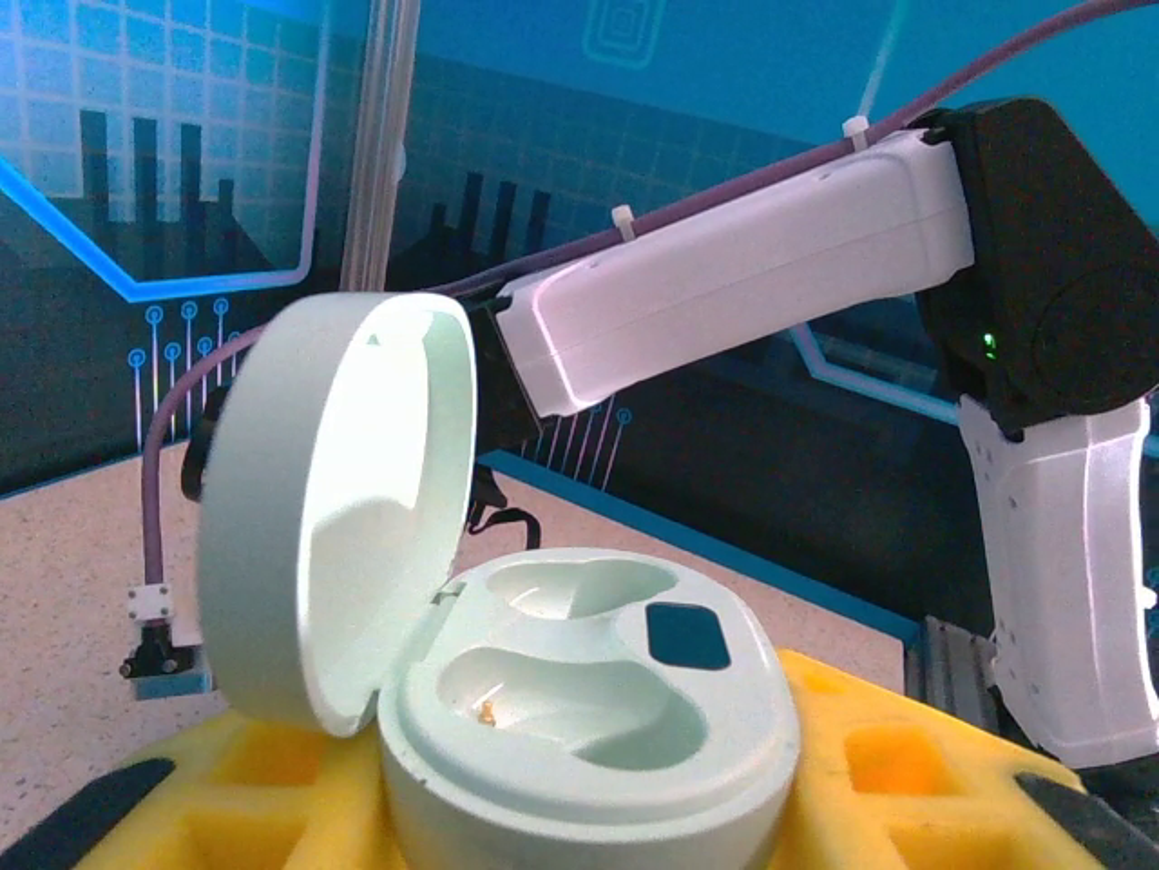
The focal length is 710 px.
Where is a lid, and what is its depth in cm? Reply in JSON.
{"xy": [332, 580], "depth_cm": 7.2}
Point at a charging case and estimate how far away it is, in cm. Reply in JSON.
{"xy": [582, 707], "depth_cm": 6.9}
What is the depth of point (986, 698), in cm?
60.2
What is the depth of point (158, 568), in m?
0.312
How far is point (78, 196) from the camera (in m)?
0.554
